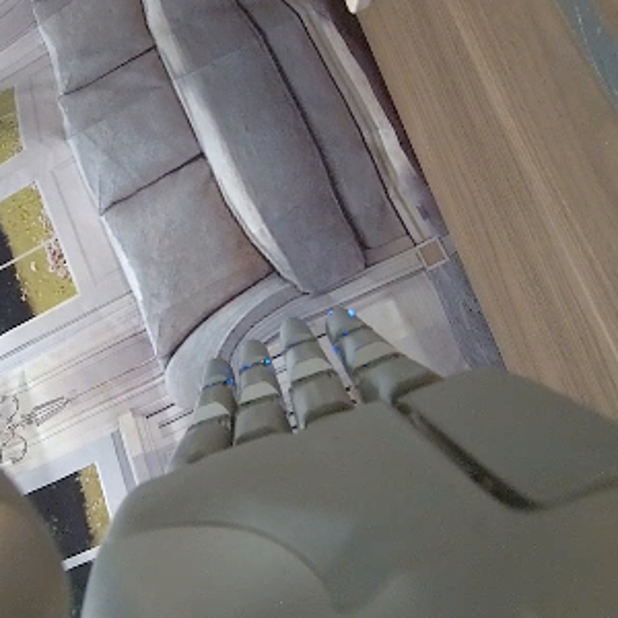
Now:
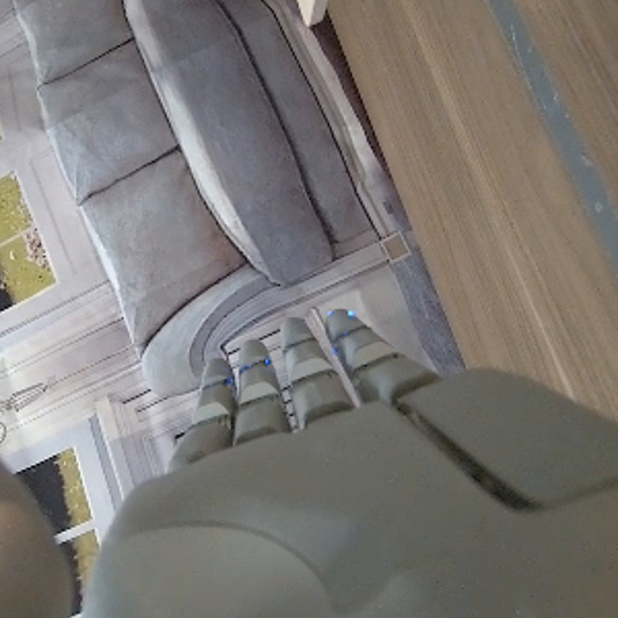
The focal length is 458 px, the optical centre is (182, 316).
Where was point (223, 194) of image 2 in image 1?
[249, 201]
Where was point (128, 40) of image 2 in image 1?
[150, 48]
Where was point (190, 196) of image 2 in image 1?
[215, 204]
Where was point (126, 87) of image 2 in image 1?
[148, 95]
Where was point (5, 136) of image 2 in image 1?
[26, 147]
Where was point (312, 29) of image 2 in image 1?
[340, 30]
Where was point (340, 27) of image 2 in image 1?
[370, 28]
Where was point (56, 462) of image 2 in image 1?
[78, 479]
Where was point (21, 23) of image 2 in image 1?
[42, 35]
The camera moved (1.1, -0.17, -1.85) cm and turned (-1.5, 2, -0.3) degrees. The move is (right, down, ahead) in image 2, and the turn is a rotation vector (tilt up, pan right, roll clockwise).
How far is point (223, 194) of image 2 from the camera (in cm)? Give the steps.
Match in image 1: (249, 201)
Lens distortion: small, but non-square pixels can throw off triangulation
Estimated depth ~ 56.0 cm
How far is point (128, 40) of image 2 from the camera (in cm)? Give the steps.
Match in image 1: (150, 48)
Lens distortion: small, but non-square pixels can throw off triangulation
Estimated depth ~ 63.4 cm
